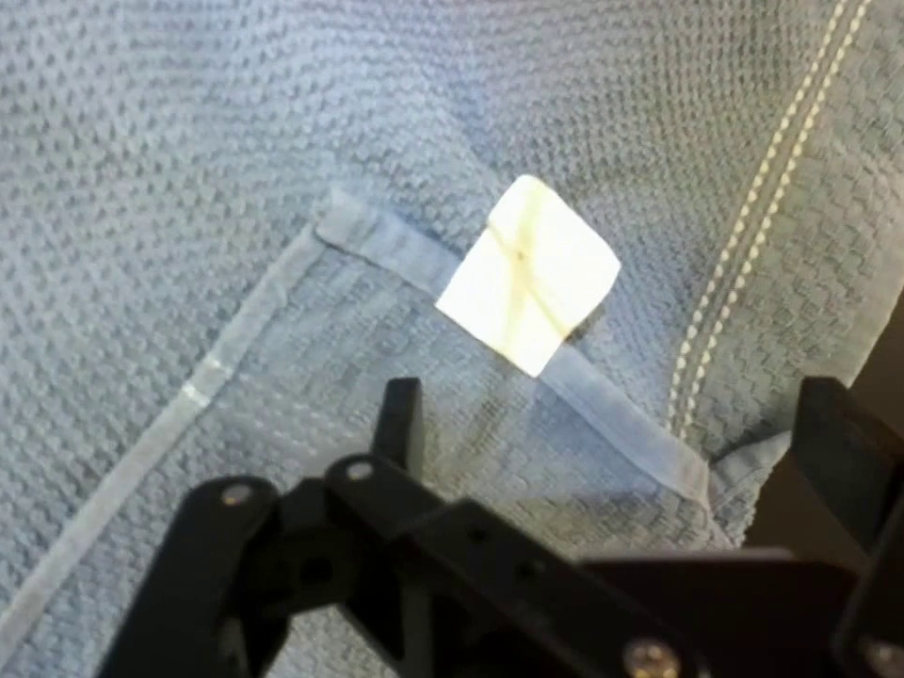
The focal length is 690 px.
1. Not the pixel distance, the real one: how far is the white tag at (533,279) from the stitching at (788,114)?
12.4 centimeters
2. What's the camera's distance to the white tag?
17.9 centimeters
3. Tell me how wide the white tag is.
3.5 centimeters
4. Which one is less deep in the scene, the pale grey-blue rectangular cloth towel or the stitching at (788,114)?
the pale grey-blue rectangular cloth towel
